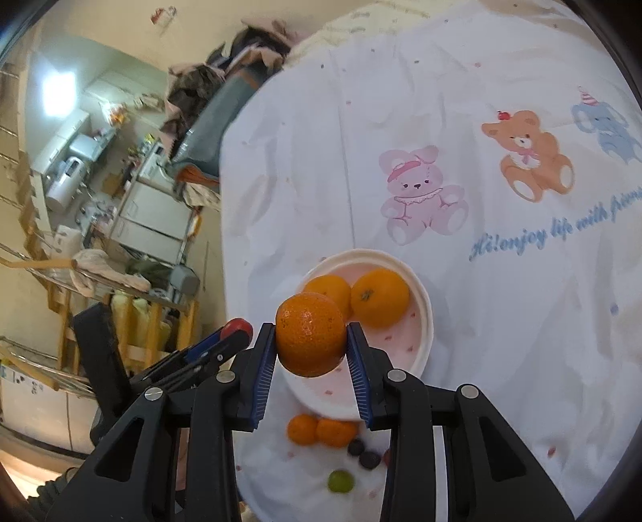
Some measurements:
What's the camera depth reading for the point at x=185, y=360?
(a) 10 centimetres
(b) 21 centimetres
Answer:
(b)
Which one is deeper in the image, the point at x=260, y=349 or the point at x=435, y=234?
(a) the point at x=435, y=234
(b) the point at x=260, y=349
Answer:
(a)
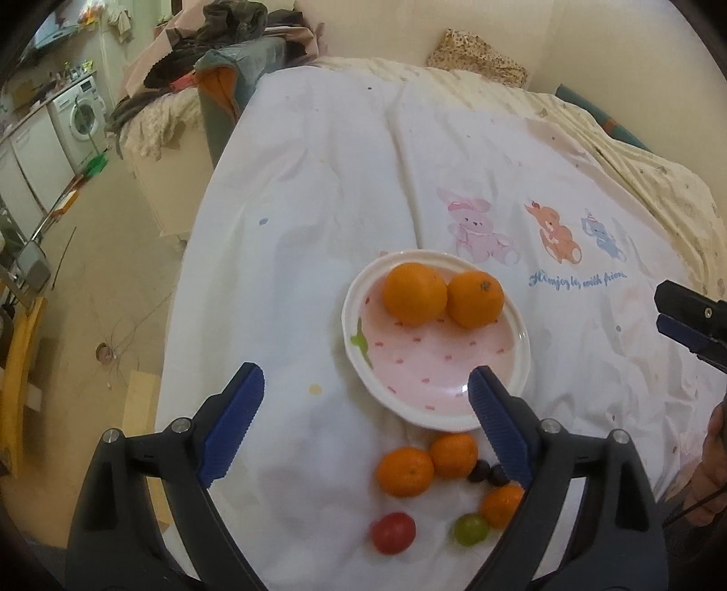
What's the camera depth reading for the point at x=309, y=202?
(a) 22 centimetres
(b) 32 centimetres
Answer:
(b)
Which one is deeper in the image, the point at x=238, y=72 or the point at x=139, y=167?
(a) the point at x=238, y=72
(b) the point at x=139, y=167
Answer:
(b)
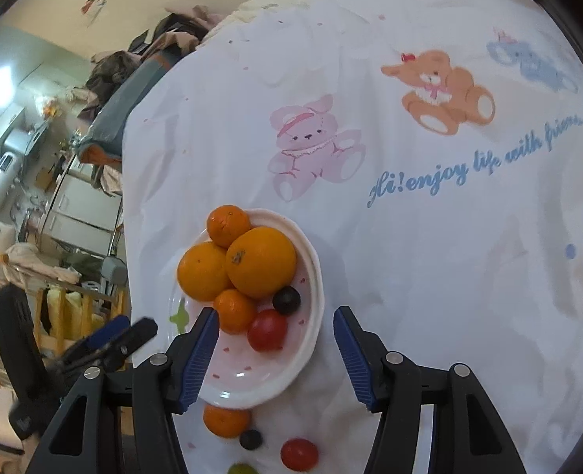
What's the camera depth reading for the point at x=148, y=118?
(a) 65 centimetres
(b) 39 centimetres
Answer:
(b)
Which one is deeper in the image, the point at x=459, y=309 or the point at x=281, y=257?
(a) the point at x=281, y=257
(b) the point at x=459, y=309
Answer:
(a)
